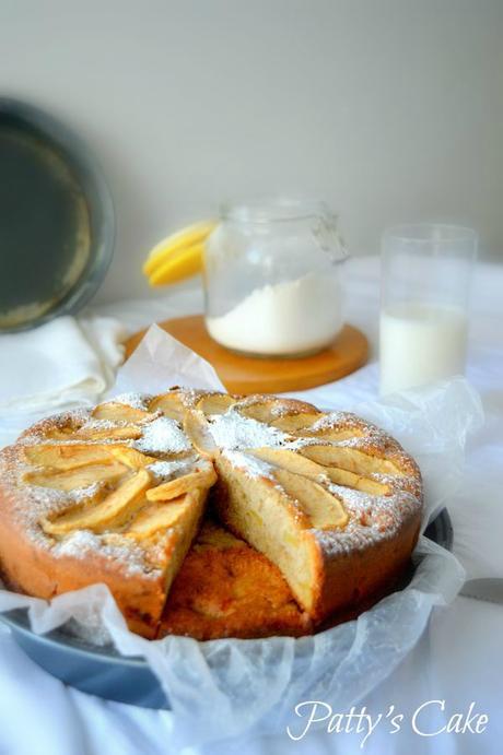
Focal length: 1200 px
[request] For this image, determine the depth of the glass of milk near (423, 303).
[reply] I'd estimate 97.7cm.
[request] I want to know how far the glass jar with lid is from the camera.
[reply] It's 100.8cm away.
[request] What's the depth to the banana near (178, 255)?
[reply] 104.2cm, roughly.
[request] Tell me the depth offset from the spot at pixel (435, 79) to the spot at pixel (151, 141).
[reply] -20.1cm, approximately.
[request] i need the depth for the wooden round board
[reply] The depth is 99.8cm.
